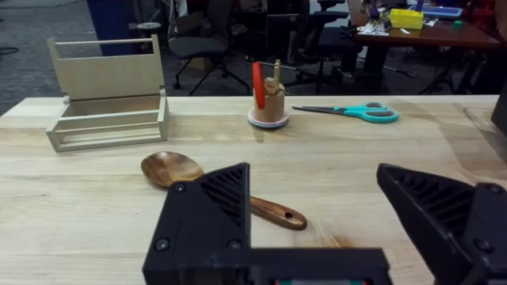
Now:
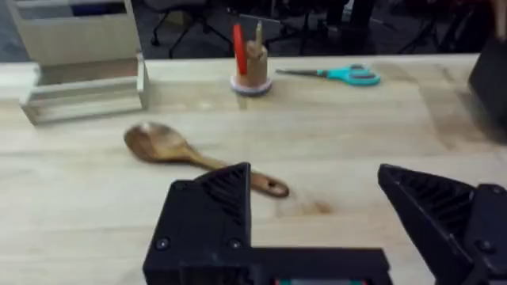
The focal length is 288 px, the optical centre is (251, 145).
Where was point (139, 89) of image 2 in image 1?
[160, 120]
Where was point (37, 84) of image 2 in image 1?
[65, 115]
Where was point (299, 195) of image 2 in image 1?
[317, 229]
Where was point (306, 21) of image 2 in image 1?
[321, 67]
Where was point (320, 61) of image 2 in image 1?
[336, 99]
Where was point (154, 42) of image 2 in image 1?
[176, 85]
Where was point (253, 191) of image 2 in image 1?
[268, 223]
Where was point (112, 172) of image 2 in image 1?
[127, 198]
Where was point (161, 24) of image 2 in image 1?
[183, 70]
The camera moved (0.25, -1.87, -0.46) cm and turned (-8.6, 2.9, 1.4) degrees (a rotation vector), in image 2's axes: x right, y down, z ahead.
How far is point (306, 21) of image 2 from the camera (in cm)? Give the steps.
Match in image 1: (321, 67)
Lens distortion: small
With the camera's turn undone = (321, 67) rotated by (8.6, -2.9, -1.4) degrees = (307, 18)
Shift in y = 18 − 21 = -3 px, too small to triangulate
Depth ≈ 227.9 cm
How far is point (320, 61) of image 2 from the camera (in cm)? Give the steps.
Match in image 1: (336, 99)
Lens distortion: small
With the camera's turn undone = (336, 99) rotated by (8.6, -2.9, -1.4) degrees = (321, 52)
Shift in y = 52 − 61 = -9 px, too small to triangulate
Depth ≈ 65.3 cm
